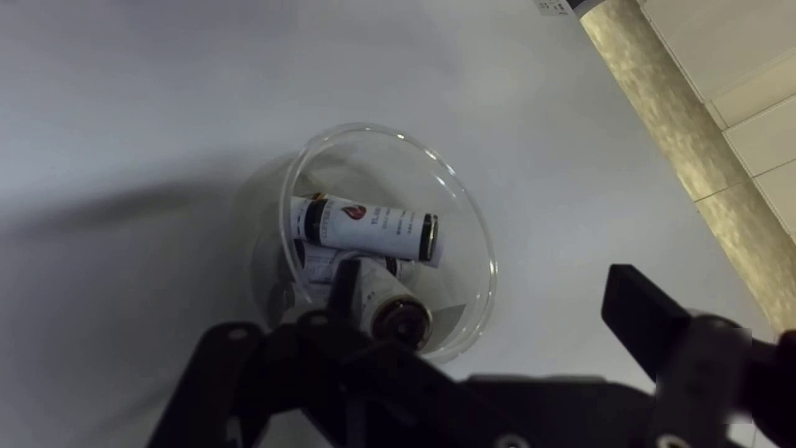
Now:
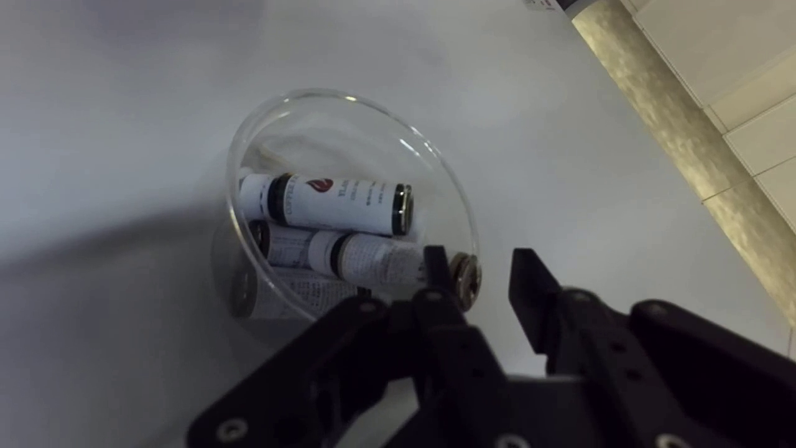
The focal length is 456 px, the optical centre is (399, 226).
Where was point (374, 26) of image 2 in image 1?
[395, 37]
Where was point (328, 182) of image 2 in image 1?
[361, 209]
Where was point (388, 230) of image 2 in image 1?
[415, 257]
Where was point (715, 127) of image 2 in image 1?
[715, 123]
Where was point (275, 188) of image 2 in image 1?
[312, 212]
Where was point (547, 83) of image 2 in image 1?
[557, 91]
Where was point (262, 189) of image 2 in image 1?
[300, 212]
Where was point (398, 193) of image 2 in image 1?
[426, 223]
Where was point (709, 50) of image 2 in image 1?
[715, 46]
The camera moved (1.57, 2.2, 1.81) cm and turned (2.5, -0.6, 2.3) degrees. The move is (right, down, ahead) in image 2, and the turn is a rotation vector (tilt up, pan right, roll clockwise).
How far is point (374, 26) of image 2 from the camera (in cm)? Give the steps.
Same point in image 1: (395, 37)
Lens distortion: small
Corrected for the turn = (395, 37) rotated by (-2.5, 0.6, -2.3) degrees = (393, 60)
Shift in y = 60 - 26 = 34 px
Pixels from centre = 60 - 226 = -166 px
Depth = (focal length * move down - pixels from centre * move ahead) / shift = (456 * 2.2 - (-166) * 1.81) / 34 = (1003.2 - (-300.46)) / 34 = 1303.66 / 34 = 38.3 cm
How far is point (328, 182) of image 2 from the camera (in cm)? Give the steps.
Same point in image 1: (361, 209)
Lens distortion: small
Corrected for the turn = (361, 209) rotated by (-2.5, 0.6, -2.3) degrees = (366, 230)
Shift in y = 230 - 182 = 48 px
Pixels from centre = 230 - 226 = 4 px
Depth = (focal length * move down - pixels from centre * move ahead) / shift = (456 * 2.2 - 4 * 1.81) / 48 = (1003.2 - 7.24) / 48 = 995.96 / 48 = 20.7 cm
